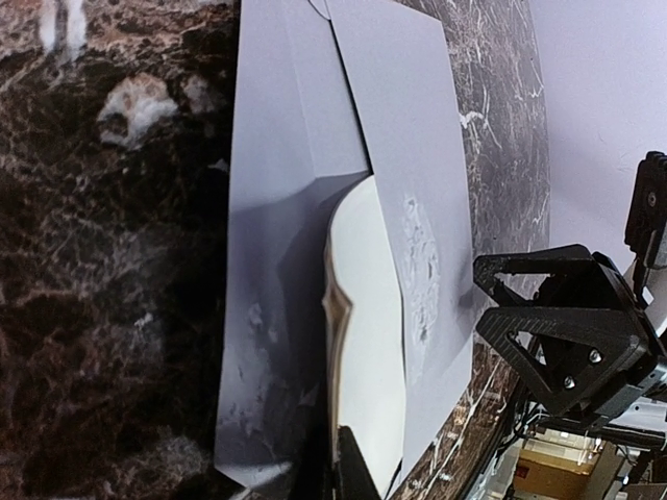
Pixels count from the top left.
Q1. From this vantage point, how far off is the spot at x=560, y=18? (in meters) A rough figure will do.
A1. I'd say 0.45 meters.

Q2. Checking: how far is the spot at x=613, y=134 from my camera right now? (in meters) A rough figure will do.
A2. Looks like 0.46 meters.

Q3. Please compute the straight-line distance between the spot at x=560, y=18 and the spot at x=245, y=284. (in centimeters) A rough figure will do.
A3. roughly 72 centimeters

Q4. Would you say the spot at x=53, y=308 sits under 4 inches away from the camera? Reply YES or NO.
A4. YES

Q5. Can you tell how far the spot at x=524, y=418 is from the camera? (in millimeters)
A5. Close to 440 millimeters.

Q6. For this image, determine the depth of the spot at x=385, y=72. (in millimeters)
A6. The depth is 114 millimeters.

